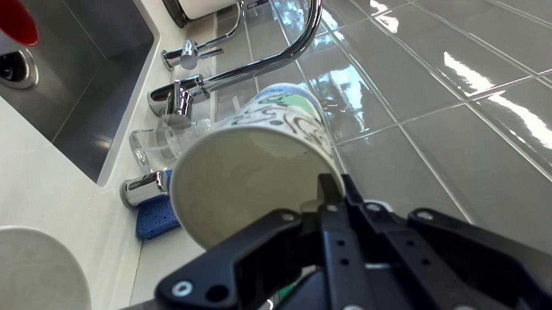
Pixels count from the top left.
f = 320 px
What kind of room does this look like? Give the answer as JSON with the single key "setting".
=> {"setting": "kitchen"}
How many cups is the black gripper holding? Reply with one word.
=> One
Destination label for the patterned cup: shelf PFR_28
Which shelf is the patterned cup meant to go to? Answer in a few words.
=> Shelf PFR_28
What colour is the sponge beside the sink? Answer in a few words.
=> Dark blue
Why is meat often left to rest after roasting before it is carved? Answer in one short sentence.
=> Resting helps the meat keep more of its juices when it is cut.
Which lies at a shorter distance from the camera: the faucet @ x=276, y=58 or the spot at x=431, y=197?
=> the spot at x=431, y=197
